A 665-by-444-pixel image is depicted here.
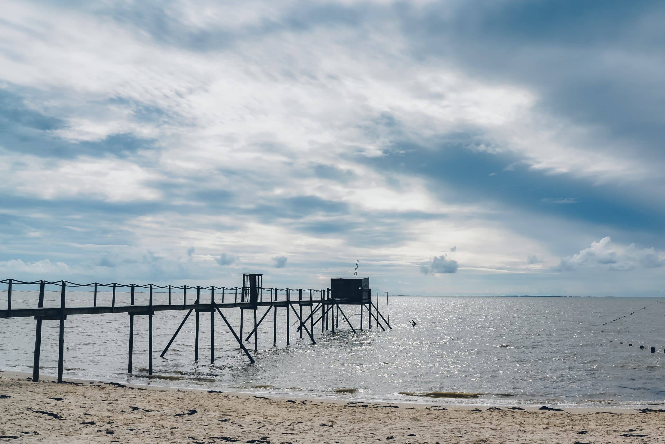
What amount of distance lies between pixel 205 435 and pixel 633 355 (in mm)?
38788

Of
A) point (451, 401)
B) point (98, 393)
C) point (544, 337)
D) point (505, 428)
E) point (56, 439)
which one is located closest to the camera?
point (56, 439)

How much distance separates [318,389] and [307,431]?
9156mm

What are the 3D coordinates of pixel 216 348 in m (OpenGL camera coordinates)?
(-10.05, -10.94, -40.34)

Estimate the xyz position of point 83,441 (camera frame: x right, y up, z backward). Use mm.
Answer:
(-5889, -5174, -11000)

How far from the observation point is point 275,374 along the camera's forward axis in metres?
26.2

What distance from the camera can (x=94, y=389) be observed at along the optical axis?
1802 cm

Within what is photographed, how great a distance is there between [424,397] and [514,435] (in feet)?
25.9

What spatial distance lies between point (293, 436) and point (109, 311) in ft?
47.7

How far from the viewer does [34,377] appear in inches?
759

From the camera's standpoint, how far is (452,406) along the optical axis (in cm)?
1872

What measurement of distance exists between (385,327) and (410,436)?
62.9 m

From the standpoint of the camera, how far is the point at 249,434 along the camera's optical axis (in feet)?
41.5

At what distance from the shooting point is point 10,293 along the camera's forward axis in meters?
17.4

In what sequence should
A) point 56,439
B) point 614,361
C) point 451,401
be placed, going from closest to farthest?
point 56,439, point 451,401, point 614,361

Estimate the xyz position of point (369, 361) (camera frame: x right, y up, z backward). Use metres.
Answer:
(2.61, -9.81, -32.81)

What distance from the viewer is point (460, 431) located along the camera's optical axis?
45.1ft

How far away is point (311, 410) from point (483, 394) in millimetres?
9886

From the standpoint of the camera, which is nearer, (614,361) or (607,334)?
(614,361)

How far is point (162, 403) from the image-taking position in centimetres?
1594

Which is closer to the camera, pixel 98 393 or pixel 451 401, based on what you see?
pixel 98 393

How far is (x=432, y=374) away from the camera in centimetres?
2802
